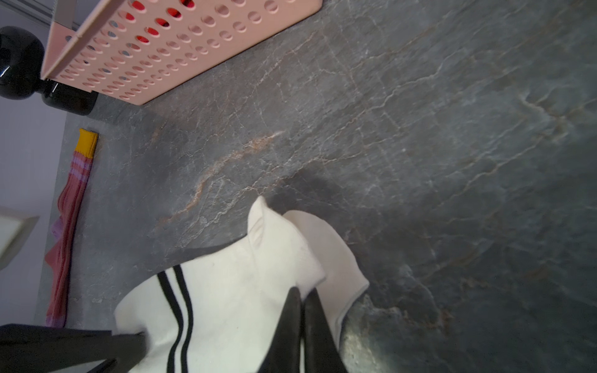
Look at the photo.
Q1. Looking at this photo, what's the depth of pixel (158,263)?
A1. Maybe 21.1 cm.

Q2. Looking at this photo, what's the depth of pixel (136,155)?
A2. Maybe 26.7 cm.

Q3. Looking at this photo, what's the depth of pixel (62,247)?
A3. Maybe 33.7 cm.

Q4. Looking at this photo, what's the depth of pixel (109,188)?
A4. Maybe 29.8 cm.

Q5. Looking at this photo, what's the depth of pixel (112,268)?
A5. Maybe 26.0 cm.

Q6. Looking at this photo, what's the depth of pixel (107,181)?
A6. Maybe 30.4 cm.

